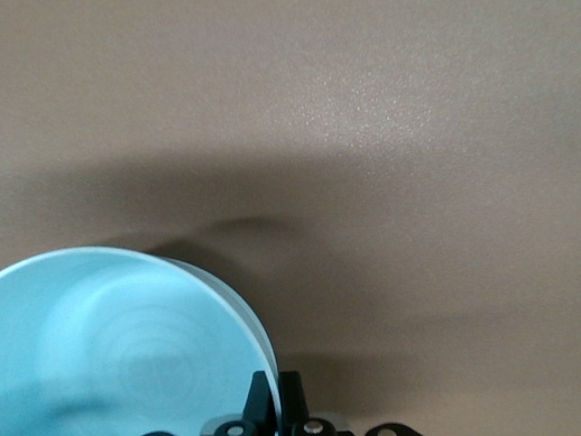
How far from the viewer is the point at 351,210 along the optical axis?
6.33 inches

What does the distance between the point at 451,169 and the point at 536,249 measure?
0.05 metres

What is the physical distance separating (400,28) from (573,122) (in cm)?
7.2

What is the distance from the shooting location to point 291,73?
6.10 inches

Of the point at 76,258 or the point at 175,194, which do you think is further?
the point at 175,194

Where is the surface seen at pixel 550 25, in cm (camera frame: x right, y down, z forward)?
(9.1, -6.8, 15.0)

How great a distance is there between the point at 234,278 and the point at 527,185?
11.6 centimetres

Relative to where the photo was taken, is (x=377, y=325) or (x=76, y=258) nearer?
(x=76, y=258)

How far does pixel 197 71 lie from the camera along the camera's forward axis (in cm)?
15.6

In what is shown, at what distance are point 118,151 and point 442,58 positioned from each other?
0.394ft

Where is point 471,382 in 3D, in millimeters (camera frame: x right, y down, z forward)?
(73, 67, 168)

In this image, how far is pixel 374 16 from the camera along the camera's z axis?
0.498 ft

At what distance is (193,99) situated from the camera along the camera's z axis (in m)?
0.16

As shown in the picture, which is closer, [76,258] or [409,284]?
[76,258]

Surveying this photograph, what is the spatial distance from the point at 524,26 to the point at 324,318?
0.421ft

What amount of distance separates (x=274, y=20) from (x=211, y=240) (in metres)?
0.08

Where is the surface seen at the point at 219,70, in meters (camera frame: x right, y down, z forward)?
(-0.025, -0.052, 0.155)

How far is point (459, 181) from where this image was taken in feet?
0.52

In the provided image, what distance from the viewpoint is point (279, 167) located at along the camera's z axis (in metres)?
0.16

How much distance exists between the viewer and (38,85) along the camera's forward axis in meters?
0.16

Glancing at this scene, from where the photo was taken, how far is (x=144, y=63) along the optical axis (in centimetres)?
15.6
